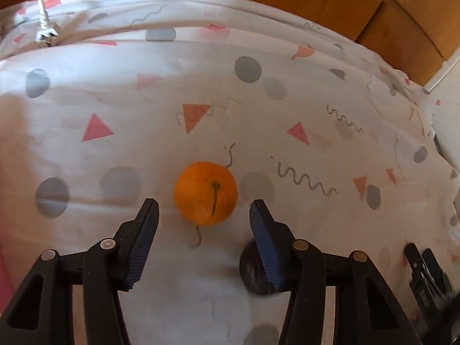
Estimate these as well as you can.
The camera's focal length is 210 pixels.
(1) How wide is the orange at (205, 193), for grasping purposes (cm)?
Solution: 4 centimeters wide.
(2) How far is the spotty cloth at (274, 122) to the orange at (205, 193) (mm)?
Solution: 112 millimeters
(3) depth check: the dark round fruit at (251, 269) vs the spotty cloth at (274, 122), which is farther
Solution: The spotty cloth.
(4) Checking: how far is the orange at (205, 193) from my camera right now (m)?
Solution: 0.12 meters from the camera.
